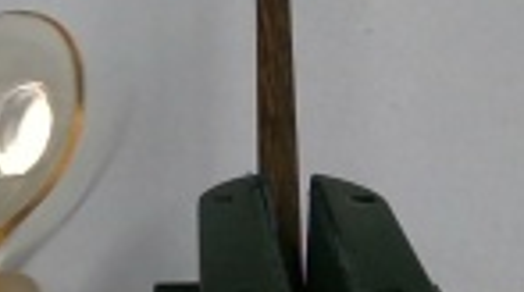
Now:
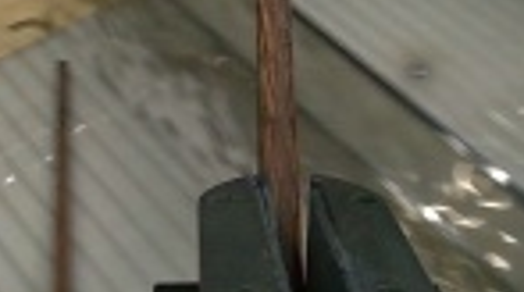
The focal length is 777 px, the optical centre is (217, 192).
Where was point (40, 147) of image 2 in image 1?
out of view
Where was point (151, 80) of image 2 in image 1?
out of view
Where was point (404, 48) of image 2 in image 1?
out of view
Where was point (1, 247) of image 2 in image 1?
out of view
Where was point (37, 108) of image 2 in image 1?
out of view
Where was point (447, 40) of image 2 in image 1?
out of view
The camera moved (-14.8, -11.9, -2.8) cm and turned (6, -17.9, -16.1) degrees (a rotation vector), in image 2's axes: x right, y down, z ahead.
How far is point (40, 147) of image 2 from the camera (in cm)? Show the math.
Same point in image 1: out of view, so can't triangulate
Estimated depth ~ 28.6 cm
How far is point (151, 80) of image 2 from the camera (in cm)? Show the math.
Same point in image 1: out of view, so can't triangulate
Estimated depth ~ 26.8 cm
